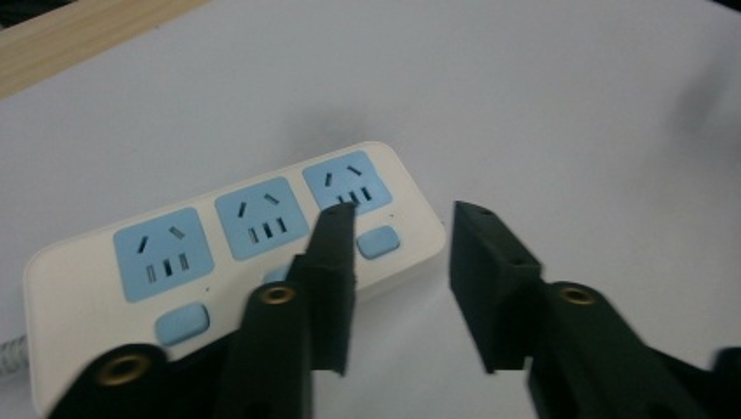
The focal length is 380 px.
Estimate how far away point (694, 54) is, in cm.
31.9
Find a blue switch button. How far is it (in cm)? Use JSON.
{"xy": [180, 323], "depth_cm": 14.3}
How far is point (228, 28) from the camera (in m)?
0.28
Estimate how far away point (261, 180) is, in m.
0.18
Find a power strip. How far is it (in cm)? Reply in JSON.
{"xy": [147, 281], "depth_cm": 14.9}
